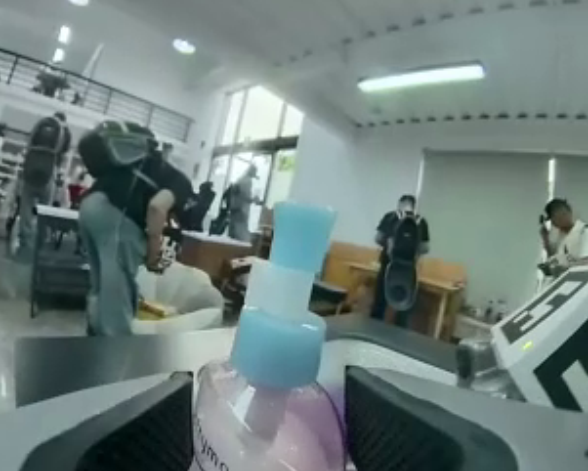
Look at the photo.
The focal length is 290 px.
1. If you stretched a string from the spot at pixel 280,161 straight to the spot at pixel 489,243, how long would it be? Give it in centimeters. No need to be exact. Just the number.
371
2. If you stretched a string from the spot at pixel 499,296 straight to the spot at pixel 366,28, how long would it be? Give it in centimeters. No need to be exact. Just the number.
347
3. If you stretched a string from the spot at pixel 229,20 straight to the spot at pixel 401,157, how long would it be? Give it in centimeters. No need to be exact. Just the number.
305
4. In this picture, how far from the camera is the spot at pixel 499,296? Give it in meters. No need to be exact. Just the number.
3.41
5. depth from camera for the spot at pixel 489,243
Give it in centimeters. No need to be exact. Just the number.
356
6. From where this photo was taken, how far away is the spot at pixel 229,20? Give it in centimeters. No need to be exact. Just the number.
253
